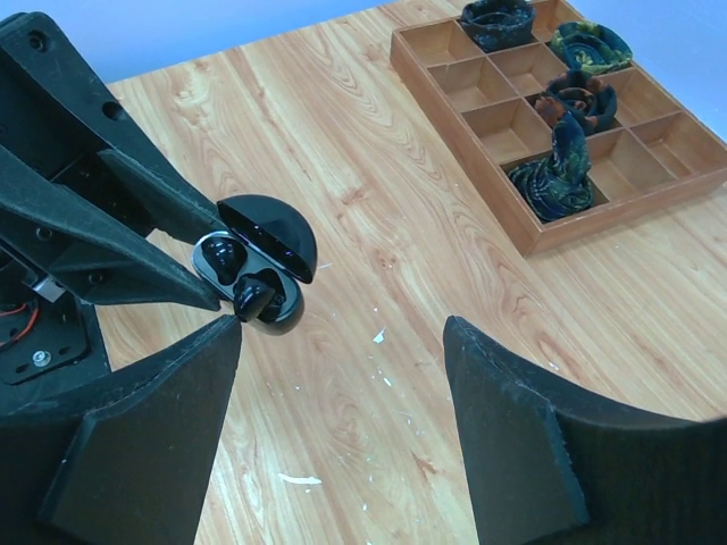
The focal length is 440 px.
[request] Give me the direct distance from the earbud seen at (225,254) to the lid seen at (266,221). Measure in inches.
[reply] 0.8 in.
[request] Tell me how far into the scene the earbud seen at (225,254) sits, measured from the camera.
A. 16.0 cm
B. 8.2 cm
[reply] A
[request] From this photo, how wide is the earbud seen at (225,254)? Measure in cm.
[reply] 1.4 cm.
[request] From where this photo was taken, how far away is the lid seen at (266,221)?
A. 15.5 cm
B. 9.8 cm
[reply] A
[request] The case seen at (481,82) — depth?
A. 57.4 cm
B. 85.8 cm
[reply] A
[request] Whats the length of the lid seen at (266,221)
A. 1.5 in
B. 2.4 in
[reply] A
